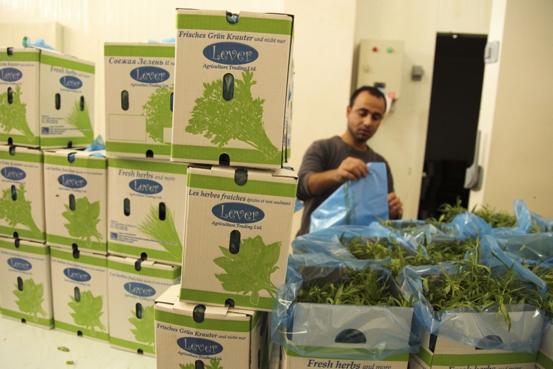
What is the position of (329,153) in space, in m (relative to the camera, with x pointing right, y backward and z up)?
(0.30, -2.15, 0.17)

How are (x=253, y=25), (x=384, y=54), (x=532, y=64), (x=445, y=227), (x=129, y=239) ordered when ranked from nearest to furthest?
(x=253, y=25) < (x=129, y=239) < (x=445, y=227) < (x=532, y=64) < (x=384, y=54)

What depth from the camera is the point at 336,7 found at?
256cm

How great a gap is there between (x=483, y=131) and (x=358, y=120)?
3.04 ft

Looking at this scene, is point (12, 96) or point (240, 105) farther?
point (12, 96)

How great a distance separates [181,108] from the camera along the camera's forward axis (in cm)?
94

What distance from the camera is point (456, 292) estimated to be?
93 centimetres

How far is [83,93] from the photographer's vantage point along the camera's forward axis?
1.61m

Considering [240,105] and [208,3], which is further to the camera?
[208,3]

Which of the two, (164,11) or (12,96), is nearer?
(12,96)

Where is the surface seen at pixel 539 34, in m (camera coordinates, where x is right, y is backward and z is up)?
(1.57, -2.26, 0.89)

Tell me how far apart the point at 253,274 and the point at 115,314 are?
634 millimetres

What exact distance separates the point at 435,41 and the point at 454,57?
1.11ft

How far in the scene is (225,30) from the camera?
0.91 m

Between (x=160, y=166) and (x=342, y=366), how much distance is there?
0.77m

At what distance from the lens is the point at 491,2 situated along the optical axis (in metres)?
2.91

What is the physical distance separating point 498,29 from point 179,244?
7.57 feet

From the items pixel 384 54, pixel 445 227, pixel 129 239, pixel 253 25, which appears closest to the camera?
pixel 253 25

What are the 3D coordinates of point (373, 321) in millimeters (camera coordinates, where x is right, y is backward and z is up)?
(217, -850, -307)

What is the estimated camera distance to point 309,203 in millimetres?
2129

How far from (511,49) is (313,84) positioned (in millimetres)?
1224

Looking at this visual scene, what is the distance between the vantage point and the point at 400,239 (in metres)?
1.34

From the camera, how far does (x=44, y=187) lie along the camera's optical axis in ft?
4.50
